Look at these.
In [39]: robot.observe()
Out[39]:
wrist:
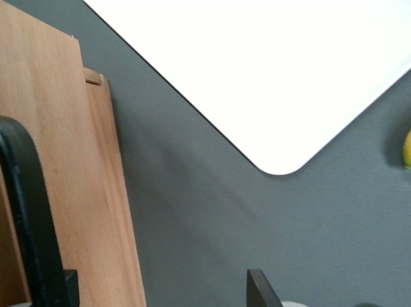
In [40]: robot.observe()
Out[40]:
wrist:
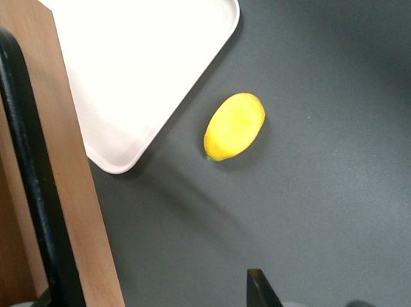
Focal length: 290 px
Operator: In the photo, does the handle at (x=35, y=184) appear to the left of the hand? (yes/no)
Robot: yes
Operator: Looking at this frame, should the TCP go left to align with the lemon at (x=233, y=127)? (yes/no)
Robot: no
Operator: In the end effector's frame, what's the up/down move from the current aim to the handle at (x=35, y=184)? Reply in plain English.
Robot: In the wrist view, the vertical jog that puts the tool tip in line with the handle at (x=35, y=184) is 5.6 cm up.
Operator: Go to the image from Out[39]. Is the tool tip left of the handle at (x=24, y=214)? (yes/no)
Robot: no
